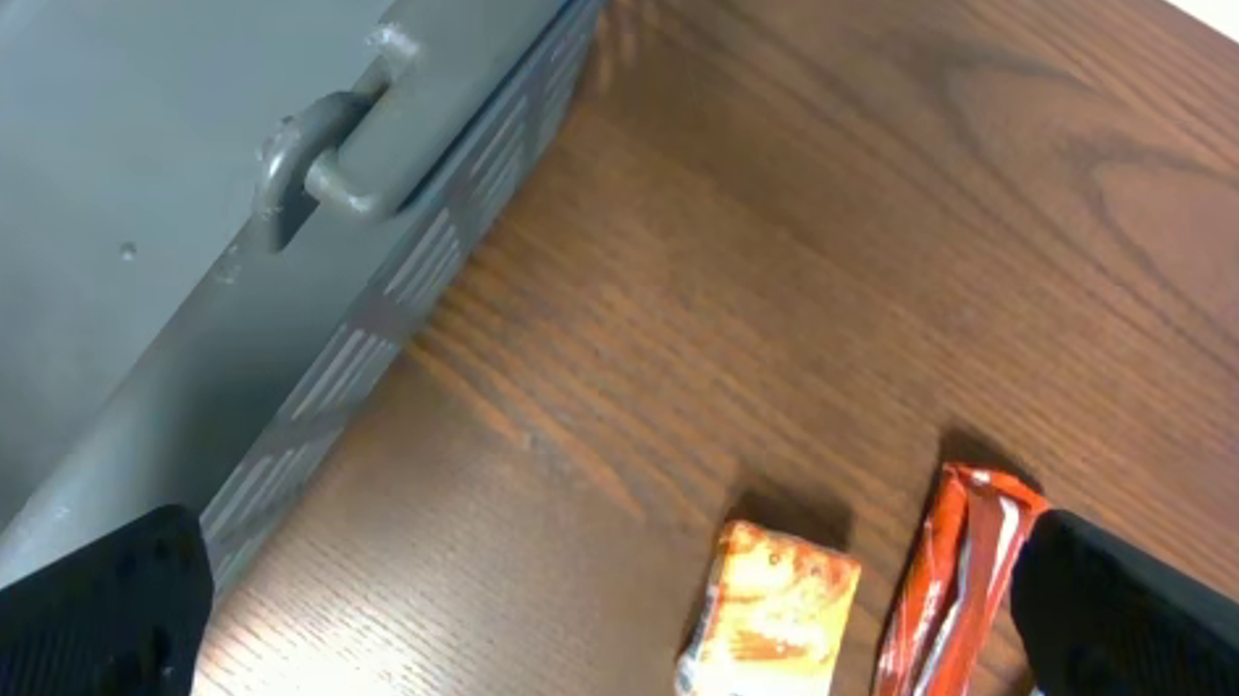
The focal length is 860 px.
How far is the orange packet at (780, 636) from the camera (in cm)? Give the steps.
Real size ≈ 5.3 cm
Edge pixels: (702, 615), (837, 652)
Size in the image = sqrt((837 - 702)^2 + (652 - 615)^2) = 140 px
Distance from the camera = focal length * real size / size in the image = 860 * 5.3 / 140 = 32.6 cm
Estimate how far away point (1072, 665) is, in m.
0.086
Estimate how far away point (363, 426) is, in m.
0.360
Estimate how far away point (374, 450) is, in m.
0.359
